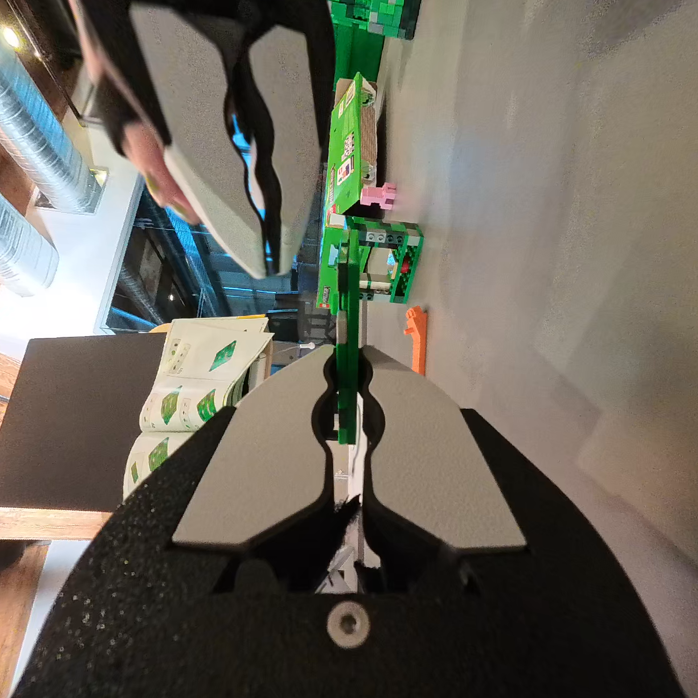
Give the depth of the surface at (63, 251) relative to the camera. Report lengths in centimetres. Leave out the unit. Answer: 292.0
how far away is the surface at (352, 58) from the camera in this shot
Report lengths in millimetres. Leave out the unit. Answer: 638
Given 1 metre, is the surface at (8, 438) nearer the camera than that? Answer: Yes
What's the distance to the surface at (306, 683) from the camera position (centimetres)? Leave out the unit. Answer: 4.1
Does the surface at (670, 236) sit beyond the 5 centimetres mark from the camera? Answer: Yes
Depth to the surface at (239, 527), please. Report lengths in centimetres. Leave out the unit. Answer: 6.3
